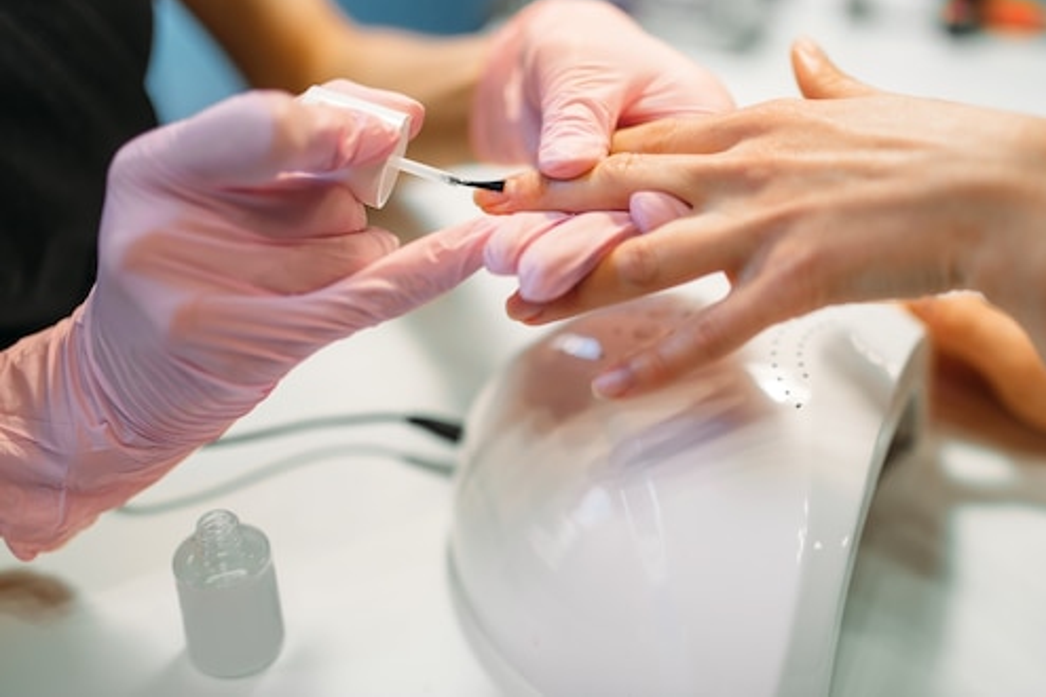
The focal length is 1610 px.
<question>How long do you think the small glass bottle at <229, 596> is? Measure in cm.</question>
<answer>Approx. 5.1 cm.</answer>
<question>Range to the small glass bottle at <229, 596>? Measure in cm.</question>
<answer>Approx. 48.8 cm.</answer>
<question>Quick check: width of the small glass bottle at <229, 596>? Measure in cm.</question>
<answer>Approx. 2.9 cm.</answer>
